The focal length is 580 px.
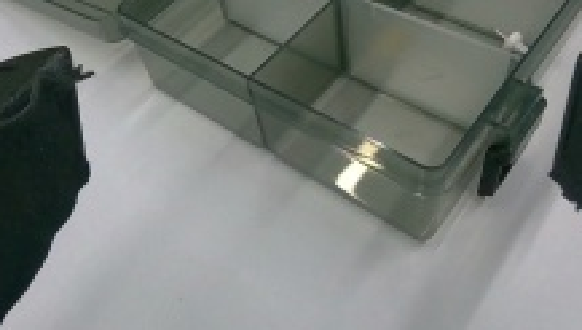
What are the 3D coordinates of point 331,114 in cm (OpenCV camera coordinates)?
(1.5, -1.9, 21.6)

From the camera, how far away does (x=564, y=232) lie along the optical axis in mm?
182

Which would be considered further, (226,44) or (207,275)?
(226,44)

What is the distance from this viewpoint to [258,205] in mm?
200

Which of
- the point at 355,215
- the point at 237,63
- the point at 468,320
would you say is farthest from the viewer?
the point at 237,63

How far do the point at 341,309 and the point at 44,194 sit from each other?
4.34 inches

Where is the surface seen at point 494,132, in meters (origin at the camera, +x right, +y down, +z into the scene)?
(0.057, -0.009, 0.165)

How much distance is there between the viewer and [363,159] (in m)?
0.16

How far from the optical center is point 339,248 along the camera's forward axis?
18.7cm

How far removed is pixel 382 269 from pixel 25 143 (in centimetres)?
12.5

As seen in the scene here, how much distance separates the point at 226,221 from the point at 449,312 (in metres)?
0.07

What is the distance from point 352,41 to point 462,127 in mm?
49

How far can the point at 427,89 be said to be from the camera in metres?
0.20

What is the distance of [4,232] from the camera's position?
0.08 meters

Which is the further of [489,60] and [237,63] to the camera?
[237,63]

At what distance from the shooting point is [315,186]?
202mm

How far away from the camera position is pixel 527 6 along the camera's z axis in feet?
0.69

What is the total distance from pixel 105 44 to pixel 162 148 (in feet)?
0.23

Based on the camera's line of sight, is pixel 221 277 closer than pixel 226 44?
Yes

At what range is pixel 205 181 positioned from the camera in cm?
20.8

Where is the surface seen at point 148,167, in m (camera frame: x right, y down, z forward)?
(-0.052, 0.001, 0.214)

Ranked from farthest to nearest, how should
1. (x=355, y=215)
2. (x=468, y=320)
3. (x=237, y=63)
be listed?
(x=237, y=63) > (x=355, y=215) > (x=468, y=320)
